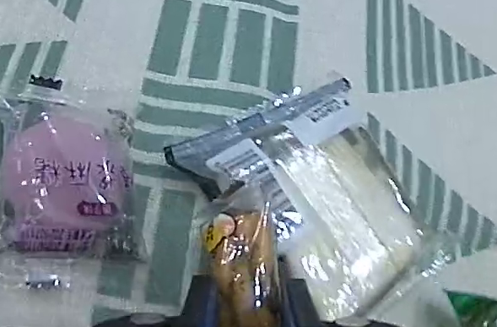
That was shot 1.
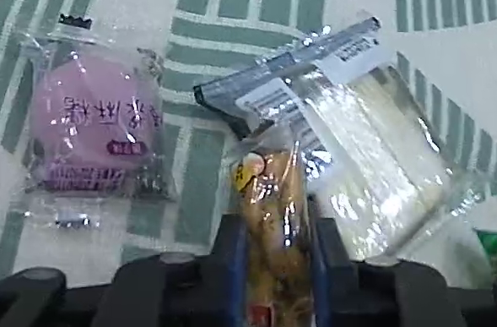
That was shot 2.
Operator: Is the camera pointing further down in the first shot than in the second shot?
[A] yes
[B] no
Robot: [B] no
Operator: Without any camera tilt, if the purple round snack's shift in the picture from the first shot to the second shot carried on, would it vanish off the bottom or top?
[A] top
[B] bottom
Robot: [A] top
